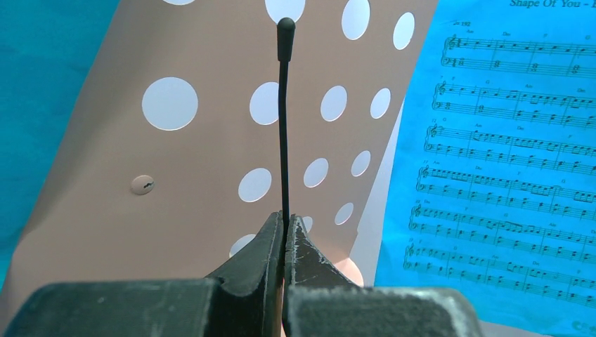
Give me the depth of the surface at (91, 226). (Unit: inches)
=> 4.3 inches
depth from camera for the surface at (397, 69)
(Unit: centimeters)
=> 18.9 centimeters
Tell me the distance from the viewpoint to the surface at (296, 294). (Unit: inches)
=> 1.3 inches
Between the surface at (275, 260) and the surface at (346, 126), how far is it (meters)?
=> 0.113 meters
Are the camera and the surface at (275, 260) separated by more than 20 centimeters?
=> No
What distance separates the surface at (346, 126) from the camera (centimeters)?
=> 18.2 centimeters
